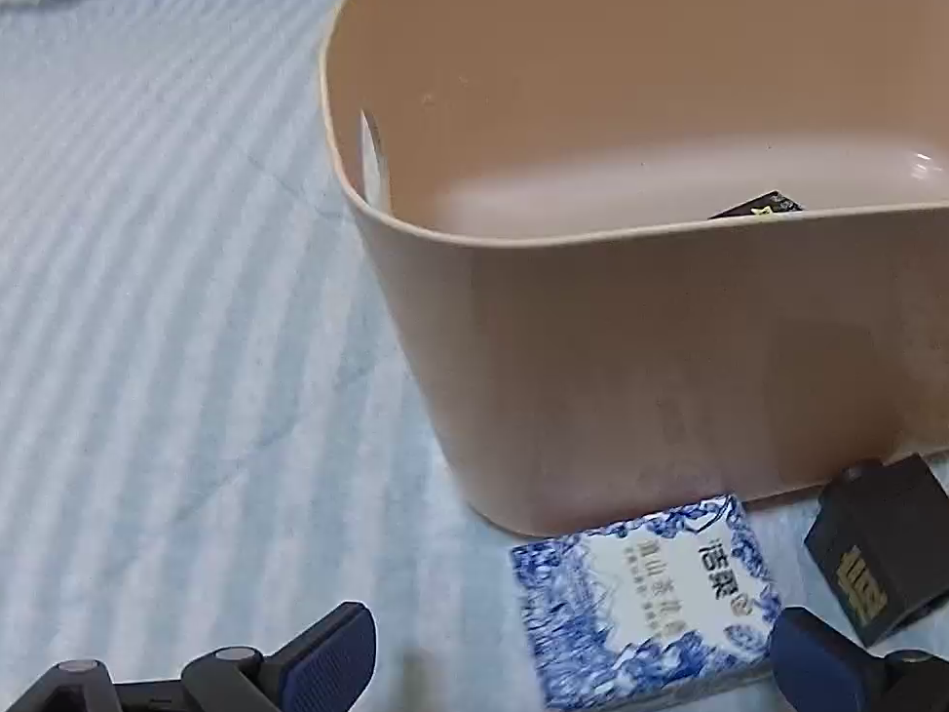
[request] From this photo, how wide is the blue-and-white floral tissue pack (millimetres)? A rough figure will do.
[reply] 61 millimetres
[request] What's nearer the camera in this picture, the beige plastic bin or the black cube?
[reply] the black cube
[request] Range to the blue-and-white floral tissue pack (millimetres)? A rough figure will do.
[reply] 172 millimetres
